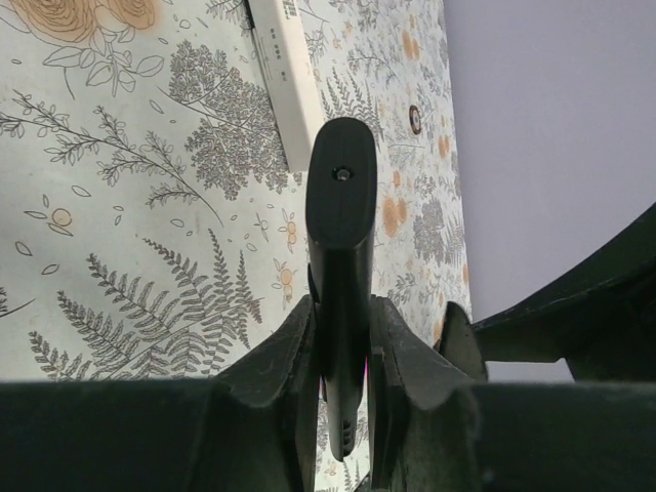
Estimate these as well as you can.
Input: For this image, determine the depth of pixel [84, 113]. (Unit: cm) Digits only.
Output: 19.6
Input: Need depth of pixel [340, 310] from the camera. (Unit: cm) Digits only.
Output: 10.0
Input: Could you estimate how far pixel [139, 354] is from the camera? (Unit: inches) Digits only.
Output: 8.3
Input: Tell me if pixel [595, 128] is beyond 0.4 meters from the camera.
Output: yes
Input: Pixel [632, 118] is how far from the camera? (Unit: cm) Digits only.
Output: 69.5
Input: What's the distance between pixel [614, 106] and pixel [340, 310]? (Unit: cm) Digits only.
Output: 81.2
